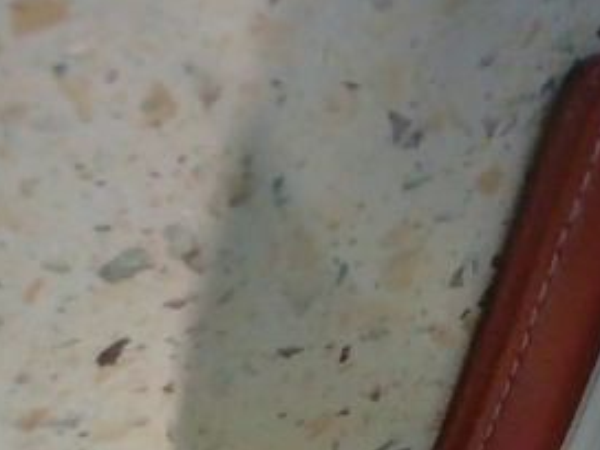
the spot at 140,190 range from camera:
0.056 m
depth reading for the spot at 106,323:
0.060 m
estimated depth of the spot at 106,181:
0.055 m
